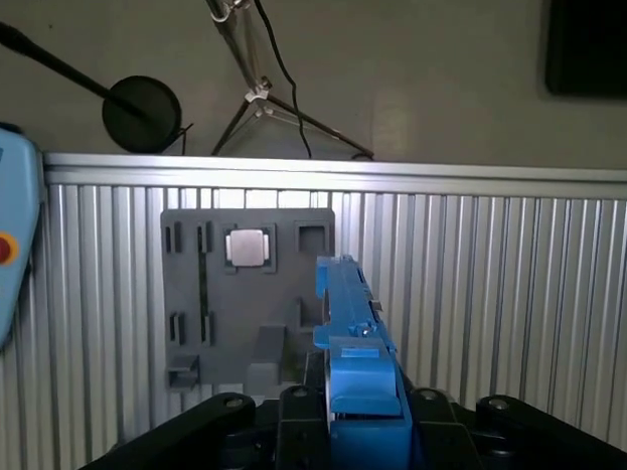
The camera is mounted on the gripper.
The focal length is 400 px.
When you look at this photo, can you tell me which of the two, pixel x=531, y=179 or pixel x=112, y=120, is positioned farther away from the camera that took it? pixel x=112, y=120
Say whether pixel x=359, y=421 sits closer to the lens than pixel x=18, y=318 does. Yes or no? yes
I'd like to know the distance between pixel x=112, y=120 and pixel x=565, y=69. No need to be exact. approximately 141 cm
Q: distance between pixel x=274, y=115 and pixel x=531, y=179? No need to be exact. approximately 85 cm
